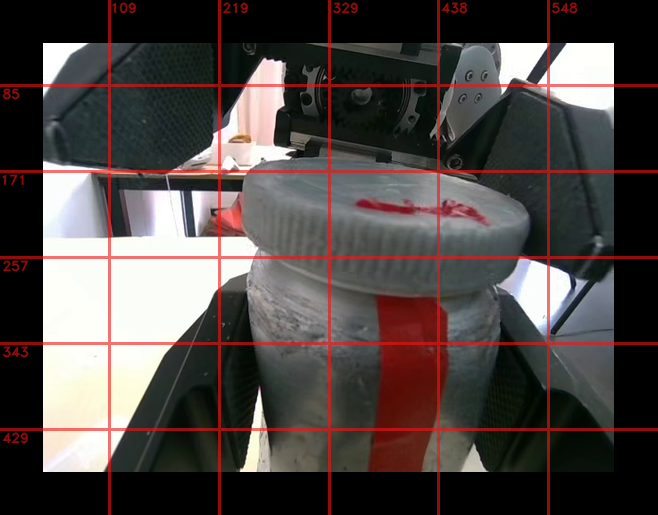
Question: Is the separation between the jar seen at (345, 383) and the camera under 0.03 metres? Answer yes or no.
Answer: no

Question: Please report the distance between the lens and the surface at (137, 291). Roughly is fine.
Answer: 0.41 metres

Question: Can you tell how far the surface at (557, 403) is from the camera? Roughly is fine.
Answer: 0.06 metres

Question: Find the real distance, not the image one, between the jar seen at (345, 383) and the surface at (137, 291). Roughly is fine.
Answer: 0.42 metres

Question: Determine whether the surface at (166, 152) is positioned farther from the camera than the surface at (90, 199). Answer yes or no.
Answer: no

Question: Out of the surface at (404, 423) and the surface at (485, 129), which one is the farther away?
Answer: the surface at (485, 129)

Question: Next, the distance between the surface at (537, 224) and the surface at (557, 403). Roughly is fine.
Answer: 0.03 metres

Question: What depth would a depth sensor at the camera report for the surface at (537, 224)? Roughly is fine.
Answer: 0.06 metres

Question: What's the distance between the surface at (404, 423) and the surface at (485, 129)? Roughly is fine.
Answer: 0.07 metres

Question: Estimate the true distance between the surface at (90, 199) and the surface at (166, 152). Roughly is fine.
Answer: 1.10 metres

